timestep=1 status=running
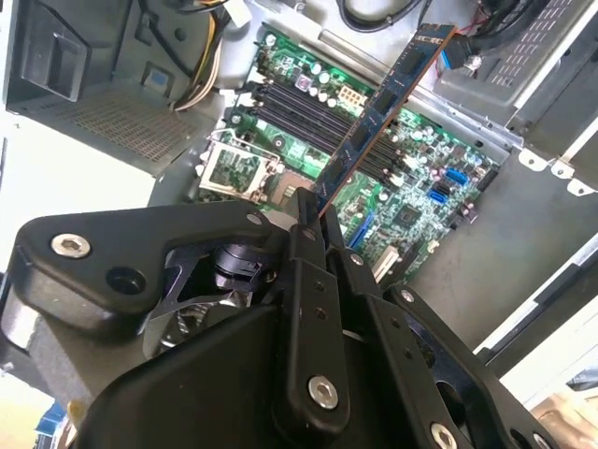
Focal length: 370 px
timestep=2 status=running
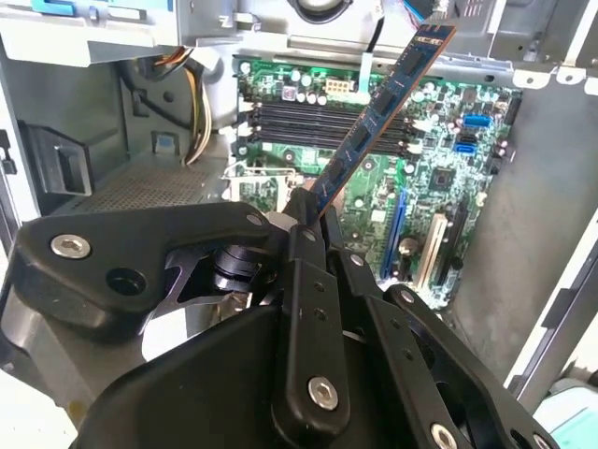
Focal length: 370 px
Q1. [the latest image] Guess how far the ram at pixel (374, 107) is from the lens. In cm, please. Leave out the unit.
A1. 14.7

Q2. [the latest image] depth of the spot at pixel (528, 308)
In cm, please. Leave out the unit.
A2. 28.7

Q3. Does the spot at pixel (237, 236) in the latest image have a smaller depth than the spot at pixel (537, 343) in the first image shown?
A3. yes

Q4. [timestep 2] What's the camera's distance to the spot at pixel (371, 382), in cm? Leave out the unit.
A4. 7.9

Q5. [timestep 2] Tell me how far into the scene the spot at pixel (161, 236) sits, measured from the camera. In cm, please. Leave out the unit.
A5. 8.6

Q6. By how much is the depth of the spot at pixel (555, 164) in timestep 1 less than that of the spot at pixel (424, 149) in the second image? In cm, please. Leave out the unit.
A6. 14.3

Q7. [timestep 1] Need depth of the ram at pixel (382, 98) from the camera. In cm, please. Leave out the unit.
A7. 14.4

